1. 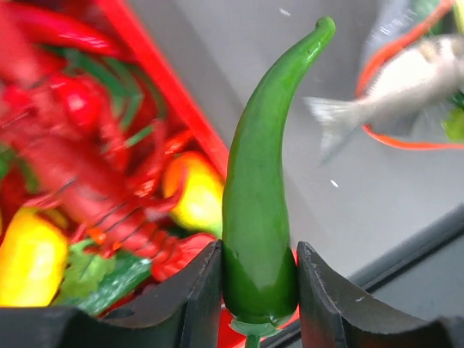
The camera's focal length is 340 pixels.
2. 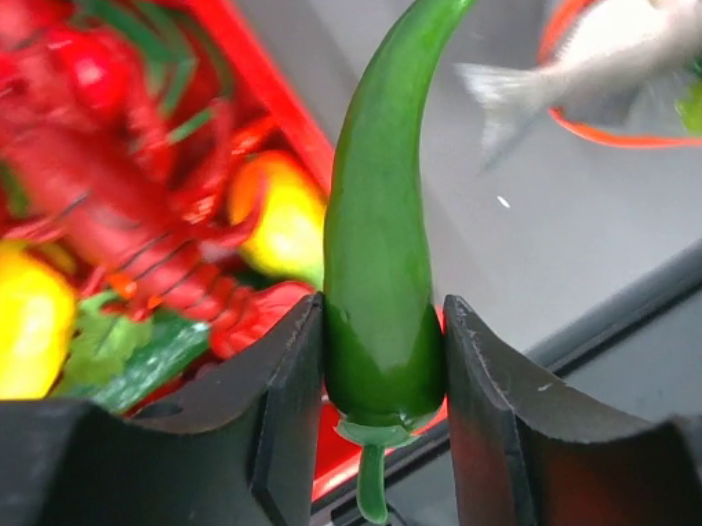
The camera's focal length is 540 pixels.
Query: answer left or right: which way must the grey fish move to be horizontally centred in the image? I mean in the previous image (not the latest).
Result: Left
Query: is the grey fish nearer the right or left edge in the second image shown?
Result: Right
